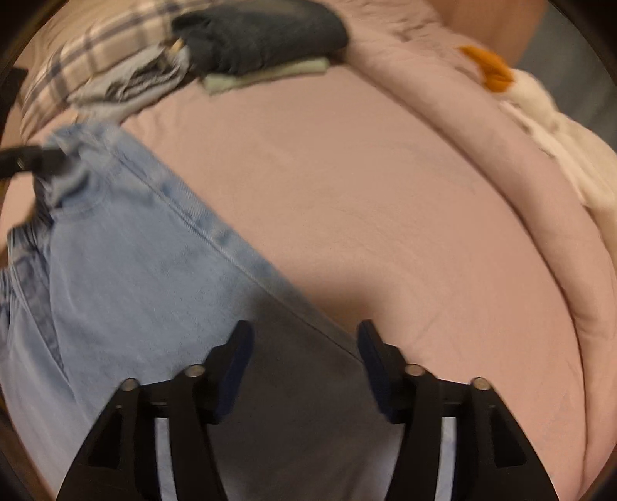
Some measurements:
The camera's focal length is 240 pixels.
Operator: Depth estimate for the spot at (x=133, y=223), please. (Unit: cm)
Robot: 13.7 centimetres
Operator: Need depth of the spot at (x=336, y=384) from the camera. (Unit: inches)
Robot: 4.7 inches
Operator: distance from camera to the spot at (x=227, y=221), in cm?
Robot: 15.8 centimetres
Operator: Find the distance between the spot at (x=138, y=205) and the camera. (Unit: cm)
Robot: 14.1 centimetres
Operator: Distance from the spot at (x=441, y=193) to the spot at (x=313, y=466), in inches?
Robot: 9.6 inches
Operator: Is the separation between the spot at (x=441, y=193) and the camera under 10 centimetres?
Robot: No
